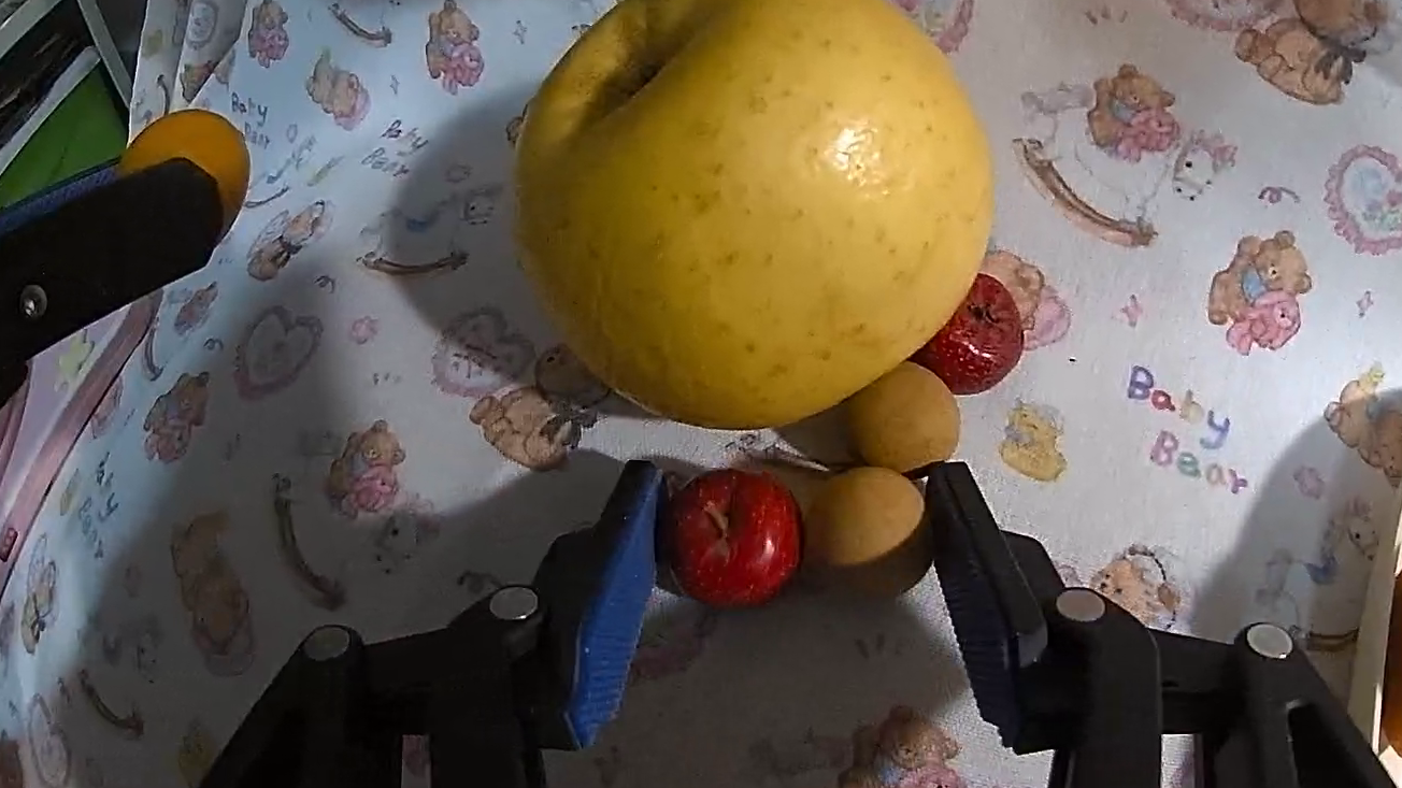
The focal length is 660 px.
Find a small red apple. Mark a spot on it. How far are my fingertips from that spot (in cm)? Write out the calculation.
Where the fingertips would meet: at (802, 488), depth ~ 12.9 cm
Small red apple: at (733, 525), depth ~ 10.5 cm
Ahead = object depth - fingertip depth = 10.5 - 12.9 = -2.4 cm
Right of the fingertips ~ -1.2 cm
Down from the fingertips ~ 0.0 cm
Straight-line distance = sqrt(ahead**2 + right**2 + down**2) = sqrt((-2.4)**2 + (-1.2)**2 + 0.0**2) = 2.7 cm
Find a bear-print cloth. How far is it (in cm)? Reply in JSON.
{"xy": [352, 424], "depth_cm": 13.5}
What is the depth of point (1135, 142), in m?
0.139
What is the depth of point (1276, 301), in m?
0.140
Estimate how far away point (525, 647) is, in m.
0.068
